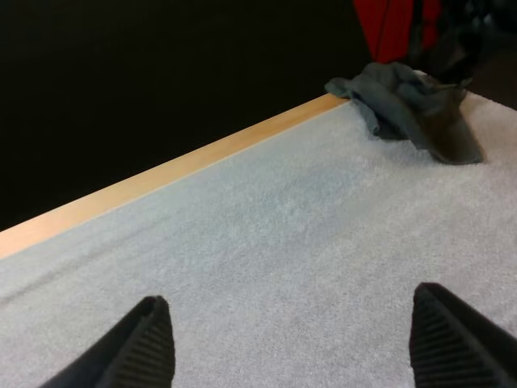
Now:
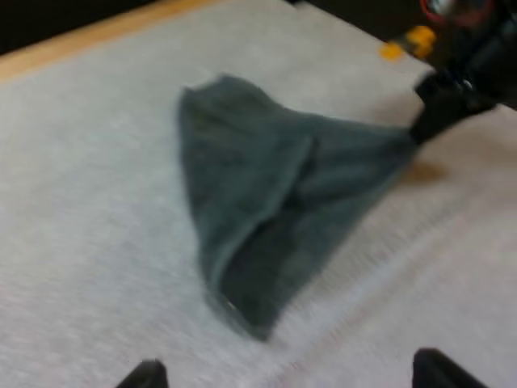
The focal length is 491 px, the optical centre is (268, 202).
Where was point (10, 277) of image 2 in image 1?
out of view
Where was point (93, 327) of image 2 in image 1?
out of view
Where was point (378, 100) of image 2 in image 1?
out of view
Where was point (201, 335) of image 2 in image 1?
out of view
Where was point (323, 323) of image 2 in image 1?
out of view
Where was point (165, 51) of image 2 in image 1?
[336, 197]
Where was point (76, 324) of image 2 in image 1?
out of view
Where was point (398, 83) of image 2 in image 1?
out of view
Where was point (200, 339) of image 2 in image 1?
out of view
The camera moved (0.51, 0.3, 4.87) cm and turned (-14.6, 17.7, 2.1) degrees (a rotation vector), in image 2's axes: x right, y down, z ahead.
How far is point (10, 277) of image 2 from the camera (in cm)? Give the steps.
Match in image 1: out of view, so can't triangulate
Depth by eye: about 36.7 cm
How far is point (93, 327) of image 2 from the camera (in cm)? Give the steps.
Match in image 1: out of view, so can't triangulate
Depth by eye: about 34.9 cm
